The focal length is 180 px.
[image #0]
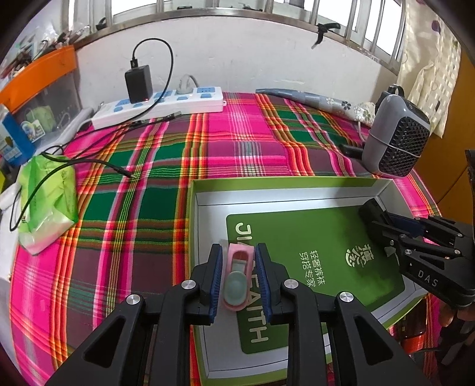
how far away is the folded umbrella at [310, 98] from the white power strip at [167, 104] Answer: 11.4 in.
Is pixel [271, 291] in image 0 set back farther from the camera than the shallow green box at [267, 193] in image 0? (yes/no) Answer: No.
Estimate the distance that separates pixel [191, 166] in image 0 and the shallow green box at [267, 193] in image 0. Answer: 3.6 in.
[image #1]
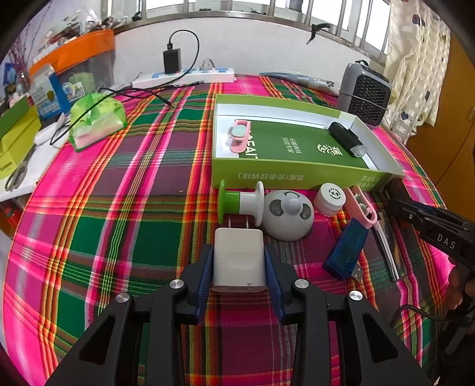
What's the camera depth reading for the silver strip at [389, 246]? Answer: 5.0 in.
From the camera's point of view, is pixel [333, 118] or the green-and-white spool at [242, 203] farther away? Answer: Pixel [333, 118].
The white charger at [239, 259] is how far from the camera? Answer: 4.2 in.
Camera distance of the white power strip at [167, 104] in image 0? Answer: 10.1 in.
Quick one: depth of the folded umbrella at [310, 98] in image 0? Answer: 12.8 in.
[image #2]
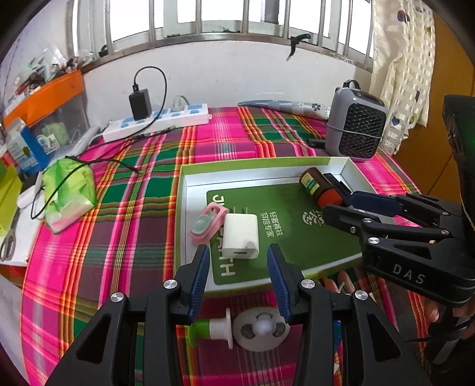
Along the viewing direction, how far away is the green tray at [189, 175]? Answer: 8.5 in.
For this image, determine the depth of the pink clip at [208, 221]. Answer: 6.6 in.
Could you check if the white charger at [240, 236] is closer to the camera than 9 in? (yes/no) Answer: Yes.
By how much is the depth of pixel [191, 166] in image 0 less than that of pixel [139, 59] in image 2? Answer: 6.1 in.
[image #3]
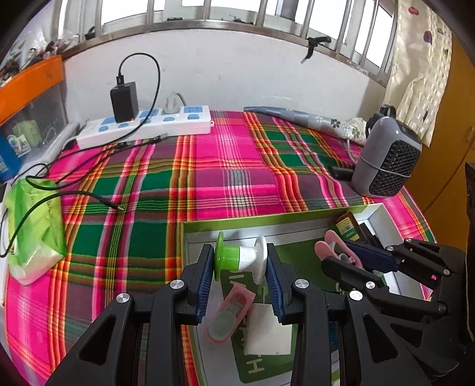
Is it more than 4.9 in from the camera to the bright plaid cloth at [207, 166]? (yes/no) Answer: Yes.
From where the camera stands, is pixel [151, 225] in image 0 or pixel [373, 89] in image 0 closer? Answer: Pixel [151, 225] in image 0.
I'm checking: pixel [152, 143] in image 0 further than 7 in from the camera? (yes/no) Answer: Yes.
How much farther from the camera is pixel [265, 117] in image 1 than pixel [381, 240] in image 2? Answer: 6.8 in.
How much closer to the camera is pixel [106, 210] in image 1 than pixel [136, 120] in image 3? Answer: 4.7 in.
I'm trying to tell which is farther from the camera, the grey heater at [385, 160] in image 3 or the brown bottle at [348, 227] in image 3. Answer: The grey heater.
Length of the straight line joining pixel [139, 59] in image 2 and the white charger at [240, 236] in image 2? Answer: 22.1 in.
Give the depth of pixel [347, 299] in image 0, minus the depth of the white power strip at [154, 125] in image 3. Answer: -7.6 in.
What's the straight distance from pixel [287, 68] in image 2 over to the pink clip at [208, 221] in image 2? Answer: 23.1 in.
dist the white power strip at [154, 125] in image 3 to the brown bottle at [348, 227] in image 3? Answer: 11.9 in.
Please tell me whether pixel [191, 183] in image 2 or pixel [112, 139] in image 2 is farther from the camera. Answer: Pixel [112, 139] in image 2.
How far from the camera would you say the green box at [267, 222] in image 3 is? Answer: 6.0 in.
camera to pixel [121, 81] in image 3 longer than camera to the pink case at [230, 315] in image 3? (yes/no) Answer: Yes.
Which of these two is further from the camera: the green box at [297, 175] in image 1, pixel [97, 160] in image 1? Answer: Pixel [97, 160] in image 1.
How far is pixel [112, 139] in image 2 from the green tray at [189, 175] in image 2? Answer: 10.7 in.
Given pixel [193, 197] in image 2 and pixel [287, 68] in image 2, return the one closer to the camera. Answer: Pixel [193, 197] in image 2.
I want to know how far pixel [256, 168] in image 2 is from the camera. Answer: 8.9 in.
